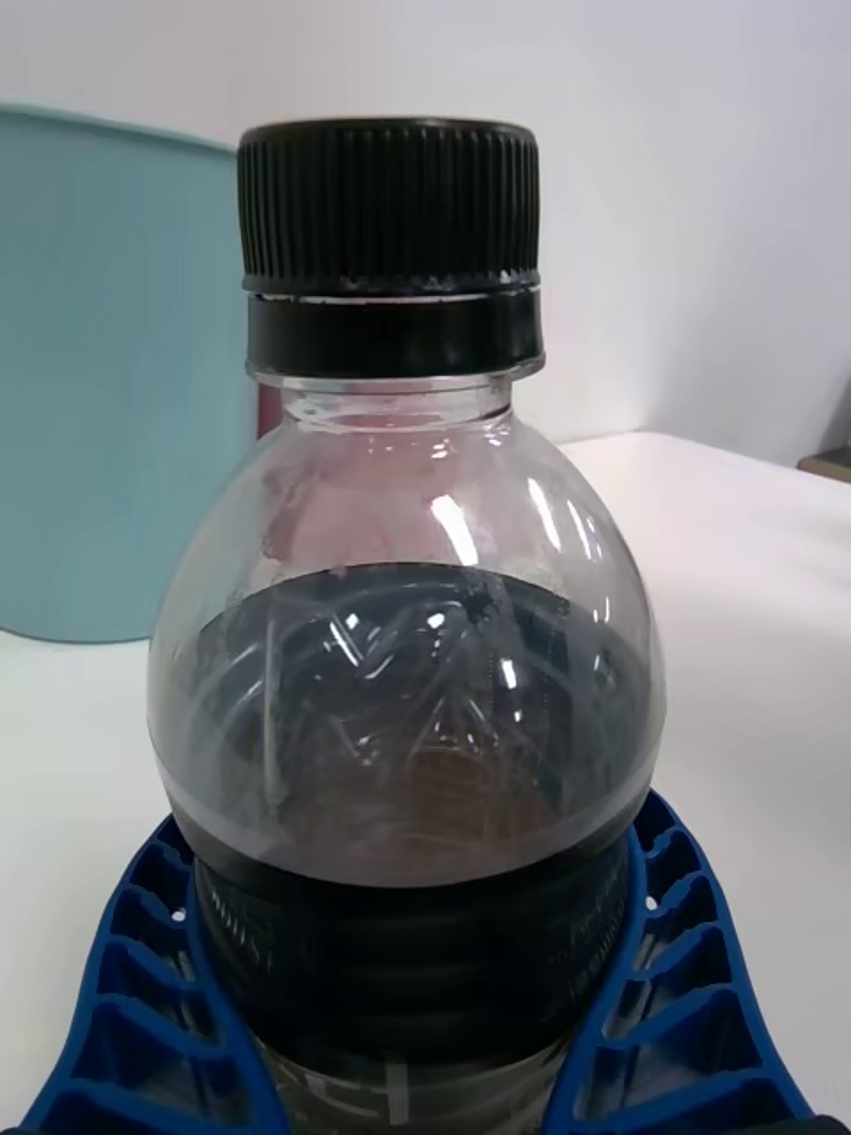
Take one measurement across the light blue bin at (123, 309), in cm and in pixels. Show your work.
True size: about 21.7 cm
Edge pixels: (128, 130), (128, 637)
Size in the image = 637 - 130 = 507 px
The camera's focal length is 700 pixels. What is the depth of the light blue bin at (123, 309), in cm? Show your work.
Distance = focal length * true size / size in the image = 700 * 21.7 / 507 = 30.0 cm
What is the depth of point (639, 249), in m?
0.77
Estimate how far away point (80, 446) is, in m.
0.30
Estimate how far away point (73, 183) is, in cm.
25.4
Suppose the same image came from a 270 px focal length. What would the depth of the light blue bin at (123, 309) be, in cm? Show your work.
Distance = focal length * true size / size in the image = 270 * 21.7 / 507 = 11.6 cm
